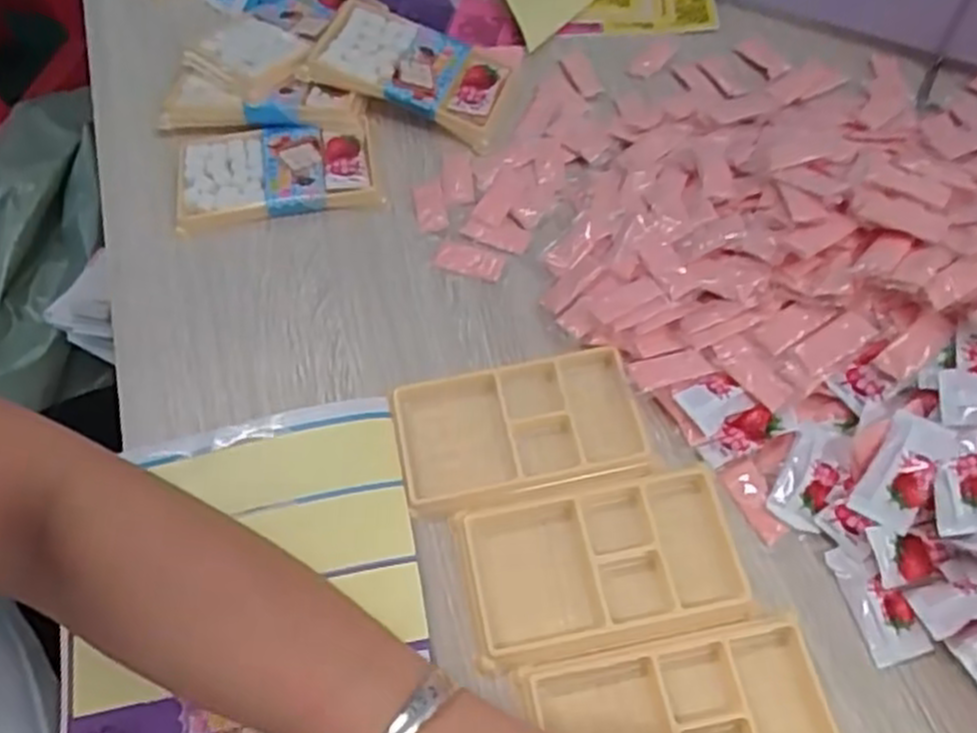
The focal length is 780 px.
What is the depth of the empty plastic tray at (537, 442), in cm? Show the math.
Edges: (400, 456), (638, 409)
Real size ≈ 12.9 cm
Apparent size = sqrt((638 - 400)^2 + (456 - 409)^2) = 243 px
Depth = focal length * real size / apparent size = 780 * 12.9 / 243 = 41.4 cm
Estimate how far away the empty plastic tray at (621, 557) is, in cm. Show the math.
Edges: (471, 596), (733, 542)
Real size ≈ 13.0 cm
Apparent size = sqrt((733 - 471)^2 + (596 - 542)^2) = 268 px
Depth = focal length * real size / apparent size = 780 * 13.0 / 268 = 37.8 cm
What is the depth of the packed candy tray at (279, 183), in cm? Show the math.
Edges: (176, 185), (374, 159)
Real size ≈ 13.1 cm
Apparent size = sqrt((374 - 176)^2 + (185 - 159)^2) = 200 px
Depth = focal length * real size / apparent size = 780 * 13.1 / 200 = 51.1 cm
